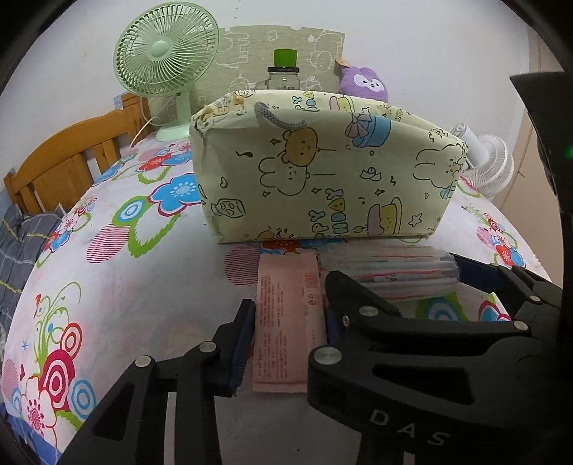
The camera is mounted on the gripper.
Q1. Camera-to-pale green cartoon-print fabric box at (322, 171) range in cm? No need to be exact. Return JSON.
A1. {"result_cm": 12}

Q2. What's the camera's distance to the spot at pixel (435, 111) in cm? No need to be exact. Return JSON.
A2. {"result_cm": 55}

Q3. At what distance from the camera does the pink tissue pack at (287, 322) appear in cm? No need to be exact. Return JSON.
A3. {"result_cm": 11}

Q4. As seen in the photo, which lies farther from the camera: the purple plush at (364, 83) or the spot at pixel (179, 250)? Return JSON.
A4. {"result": "purple plush at (364, 83)"}

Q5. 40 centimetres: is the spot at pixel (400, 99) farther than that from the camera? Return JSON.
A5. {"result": true}

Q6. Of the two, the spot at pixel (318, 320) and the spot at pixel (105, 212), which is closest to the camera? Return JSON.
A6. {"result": "spot at pixel (318, 320)"}

